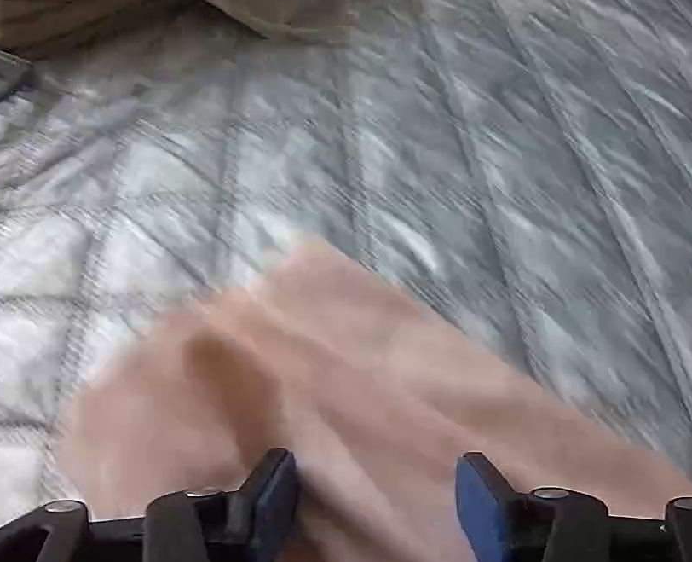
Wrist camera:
Q: At which pixel can you see the pink garment, and how far away, in mm?
A: x=373, y=396, 142 mm
Q: camera to the surface at x=43, y=261 distance pls
Measure in mm. Answer in a sentence.
A: Looking through the camera, the surface at x=43, y=261 is about 168 mm away.
Q: is the surface at x=564, y=469 further away than 100 mm from cam
A: yes
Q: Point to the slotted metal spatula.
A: I can't spot any slotted metal spatula.
